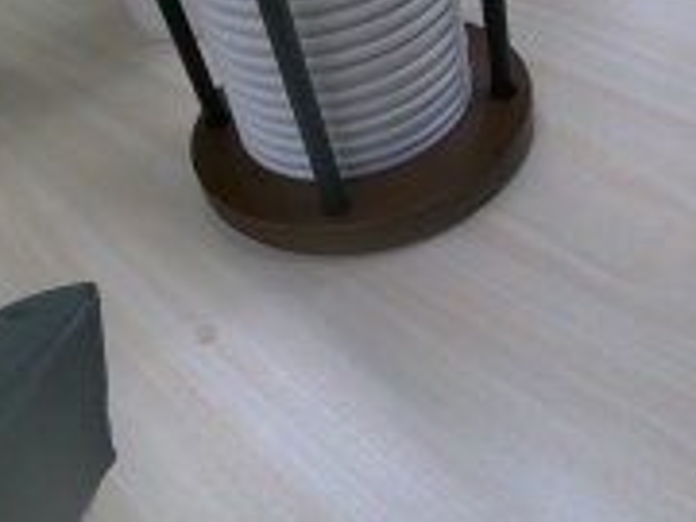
<question>Camera-to-spot at (x=9, y=233) range?</question>
<answer>Its depth is about 27 cm.</answer>
<question>Which one is closer up, the spot at (x=183, y=191) or the spot at (x=554, y=454)?</question>
<answer>the spot at (x=554, y=454)</answer>
<question>What's the distance between the spot at (x=9, y=233) and the spot at (x=554, y=454)?</question>
<answer>roughly 19 cm</answer>
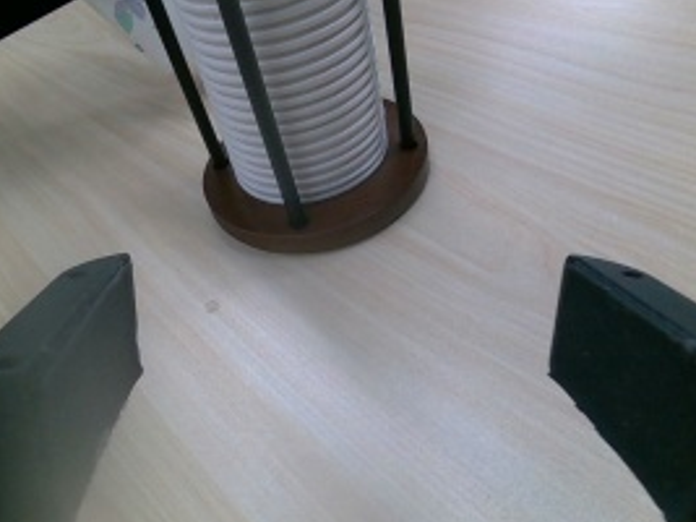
<question>Camera-to-spot at (x=24, y=520) range?</question>
<answer>Its depth is about 6 cm.</answer>
<question>Which one is closer up, the spot at (x=32, y=35) or the spot at (x=285, y=494)?</question>
<answer>the spot at (x=285, y=494)</answer>
<question>What's the distance between the spot at (x=24, y=520) and the spot at (x=556, y=259)?</question>
<answer>roughly 19 cm</answer>
